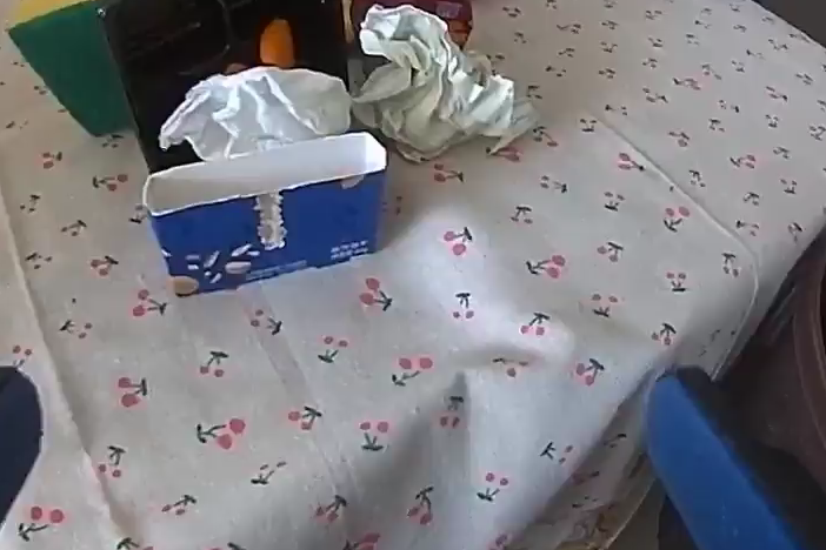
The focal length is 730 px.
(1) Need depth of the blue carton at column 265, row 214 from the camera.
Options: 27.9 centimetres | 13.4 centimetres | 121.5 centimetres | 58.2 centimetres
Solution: 27.9 centimetres
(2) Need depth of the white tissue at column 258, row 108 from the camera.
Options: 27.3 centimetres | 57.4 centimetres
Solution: 27.3 centimetres
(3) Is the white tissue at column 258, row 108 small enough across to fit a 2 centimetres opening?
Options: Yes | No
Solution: No
